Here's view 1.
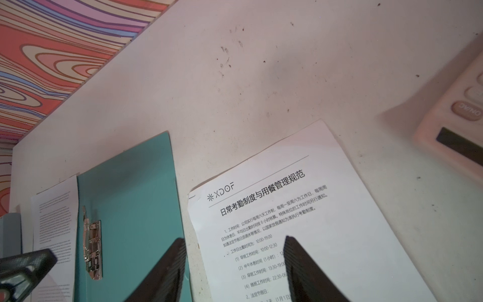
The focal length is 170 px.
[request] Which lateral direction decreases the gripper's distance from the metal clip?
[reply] left
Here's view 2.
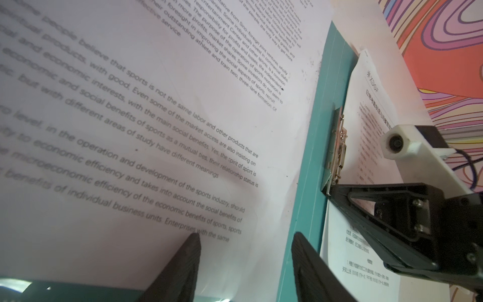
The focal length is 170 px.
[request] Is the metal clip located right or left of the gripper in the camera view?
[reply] right
